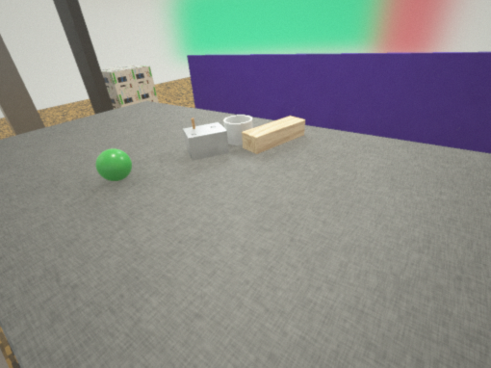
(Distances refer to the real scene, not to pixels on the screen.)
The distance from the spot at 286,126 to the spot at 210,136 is 16.5 cm.
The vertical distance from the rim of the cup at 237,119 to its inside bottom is 4.7 cm.
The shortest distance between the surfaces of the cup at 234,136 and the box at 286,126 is 1.3 cm.
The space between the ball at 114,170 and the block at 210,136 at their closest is 10.9 cm.
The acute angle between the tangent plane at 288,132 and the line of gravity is 1 deg.
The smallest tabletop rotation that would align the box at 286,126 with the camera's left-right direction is 39 deg.
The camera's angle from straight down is 59 deg.
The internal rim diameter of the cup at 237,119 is 5.8 cm.
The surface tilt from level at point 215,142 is 90 deg.
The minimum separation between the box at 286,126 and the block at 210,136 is 3.4 cm.
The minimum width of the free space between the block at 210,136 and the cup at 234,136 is 1.3 cm.
